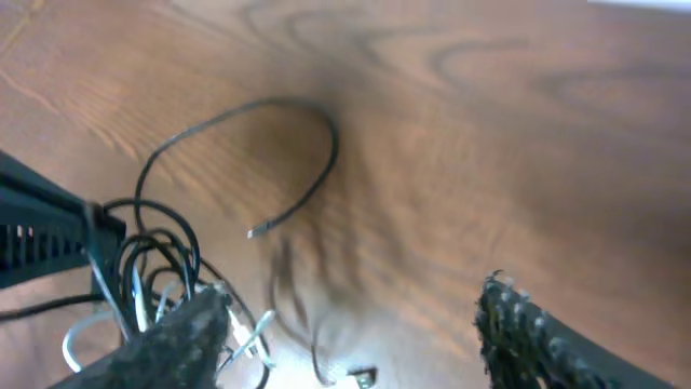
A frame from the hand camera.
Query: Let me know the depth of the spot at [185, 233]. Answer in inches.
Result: The distance between the lens and the spot at [185, 233] is 14.9 in.
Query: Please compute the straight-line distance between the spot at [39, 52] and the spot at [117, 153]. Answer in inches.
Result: Straight-line distance, the spot at [39, 52] to the spot at [117, 153]: 14.1 in.
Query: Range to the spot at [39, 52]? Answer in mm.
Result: Looking through the camera, the spot at [39, 52] is about 633 mm away.
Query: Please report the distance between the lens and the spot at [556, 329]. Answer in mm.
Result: The depth of the spot at [556, 329] is 68 mm.
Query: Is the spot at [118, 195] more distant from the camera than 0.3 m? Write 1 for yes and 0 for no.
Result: 1
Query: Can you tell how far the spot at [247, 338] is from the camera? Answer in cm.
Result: Looking through the camera, the spot at [247, 338] is about 32.3 cm away.
